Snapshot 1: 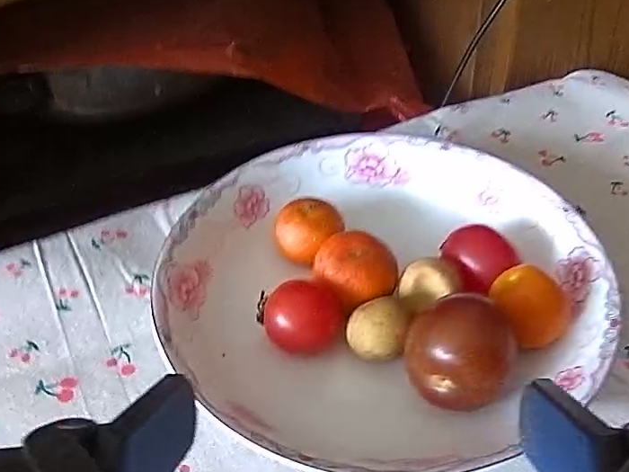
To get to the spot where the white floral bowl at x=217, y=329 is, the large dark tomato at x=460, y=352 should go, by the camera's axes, 0.088 meters to the left, 0.002 meters up and 0.036 meters forward.
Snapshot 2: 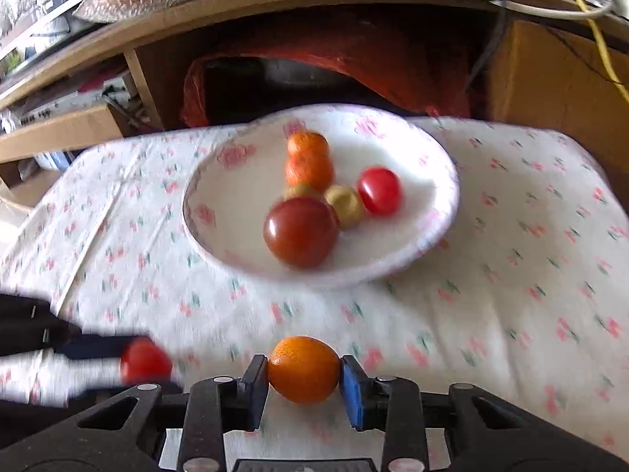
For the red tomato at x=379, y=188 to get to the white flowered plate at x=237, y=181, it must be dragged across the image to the left.
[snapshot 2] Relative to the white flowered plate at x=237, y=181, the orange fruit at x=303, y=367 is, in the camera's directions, 0.050 meters to the right, 0.105 meters down and 0.125 meters back.
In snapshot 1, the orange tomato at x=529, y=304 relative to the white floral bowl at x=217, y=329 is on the right.
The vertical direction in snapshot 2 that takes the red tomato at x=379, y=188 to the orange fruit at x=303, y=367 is down.
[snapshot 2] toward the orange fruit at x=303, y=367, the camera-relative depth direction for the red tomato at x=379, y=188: closer
